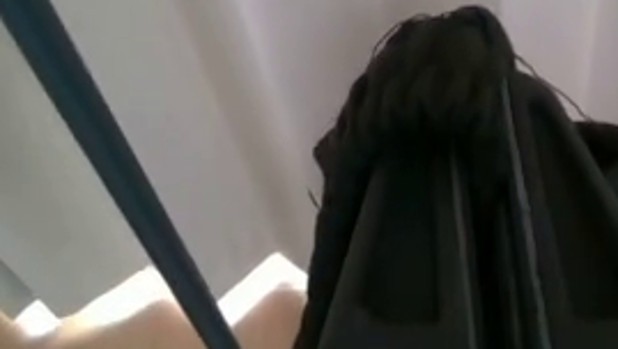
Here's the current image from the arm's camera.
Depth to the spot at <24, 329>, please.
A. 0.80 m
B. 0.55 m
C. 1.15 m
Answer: C
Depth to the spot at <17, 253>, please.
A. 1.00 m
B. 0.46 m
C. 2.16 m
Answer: A
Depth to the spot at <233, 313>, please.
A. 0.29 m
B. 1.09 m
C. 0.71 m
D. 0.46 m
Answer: B
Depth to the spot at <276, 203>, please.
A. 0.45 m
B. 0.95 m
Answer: B
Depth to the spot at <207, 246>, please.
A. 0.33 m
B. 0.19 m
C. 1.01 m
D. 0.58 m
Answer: C
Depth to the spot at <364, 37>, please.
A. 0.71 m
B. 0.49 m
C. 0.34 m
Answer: A
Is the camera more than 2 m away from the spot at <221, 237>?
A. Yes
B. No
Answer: B
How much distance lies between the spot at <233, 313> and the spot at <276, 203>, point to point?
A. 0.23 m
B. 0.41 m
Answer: A
